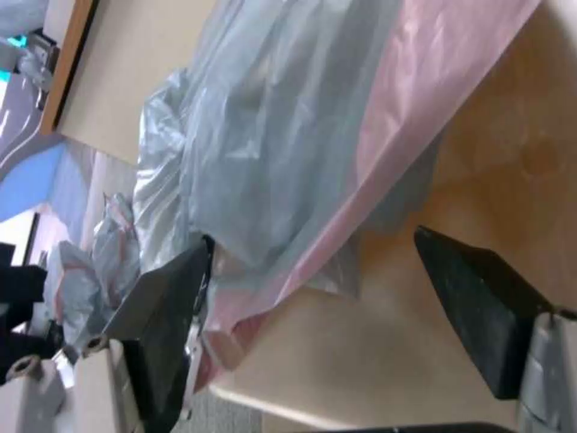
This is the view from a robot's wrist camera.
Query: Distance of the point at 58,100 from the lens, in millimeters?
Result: 373
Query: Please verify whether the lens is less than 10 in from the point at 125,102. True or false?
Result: False.
